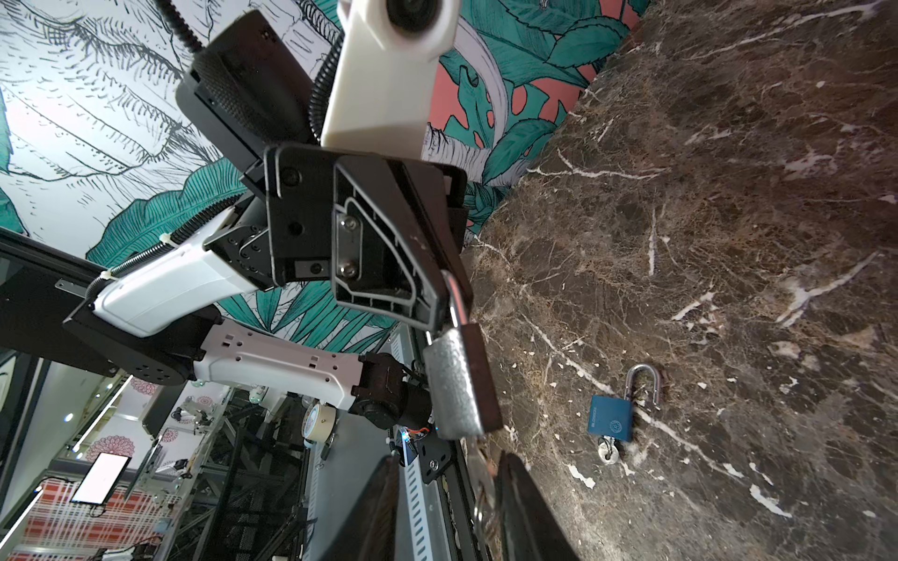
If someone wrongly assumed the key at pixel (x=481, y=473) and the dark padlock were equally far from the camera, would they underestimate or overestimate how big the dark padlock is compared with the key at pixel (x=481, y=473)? overestimate
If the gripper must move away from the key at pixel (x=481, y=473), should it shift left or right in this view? left
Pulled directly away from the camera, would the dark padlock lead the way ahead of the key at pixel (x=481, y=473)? no
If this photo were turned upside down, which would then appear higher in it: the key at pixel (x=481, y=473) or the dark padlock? the key
